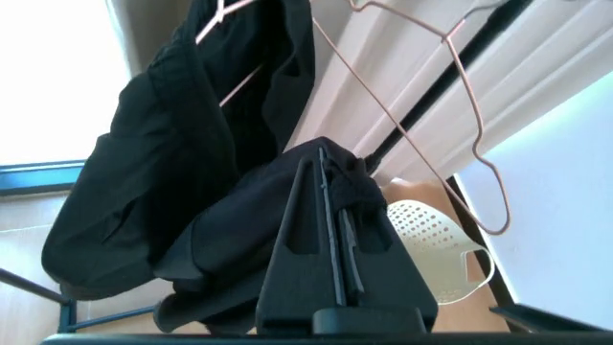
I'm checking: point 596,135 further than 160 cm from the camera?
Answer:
no
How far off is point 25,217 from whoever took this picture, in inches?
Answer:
That's 43.0 in.
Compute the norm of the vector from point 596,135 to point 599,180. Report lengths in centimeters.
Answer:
Looks like 15.1 cm.
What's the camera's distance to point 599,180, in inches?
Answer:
I'd estimate 40.4 in.
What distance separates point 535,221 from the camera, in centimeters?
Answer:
Estimated at 123.1 cm.
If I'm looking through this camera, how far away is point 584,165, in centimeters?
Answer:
Depth: 105.8 cm.
